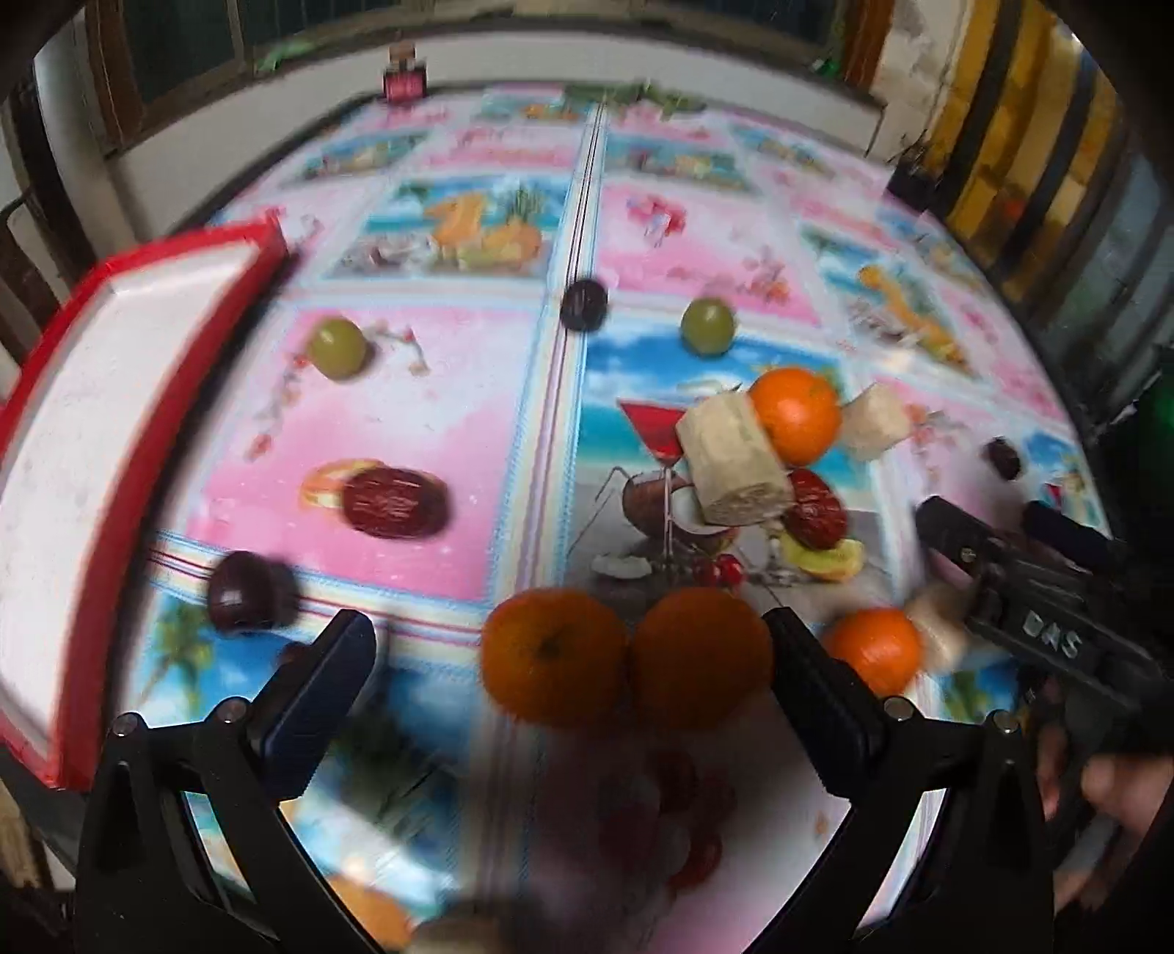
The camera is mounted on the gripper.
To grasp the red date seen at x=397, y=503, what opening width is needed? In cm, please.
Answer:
2.1
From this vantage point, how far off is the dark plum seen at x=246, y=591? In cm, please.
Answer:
10.3
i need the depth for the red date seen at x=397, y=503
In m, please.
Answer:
0.123
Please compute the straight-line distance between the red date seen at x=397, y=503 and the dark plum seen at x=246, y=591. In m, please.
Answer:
0.054
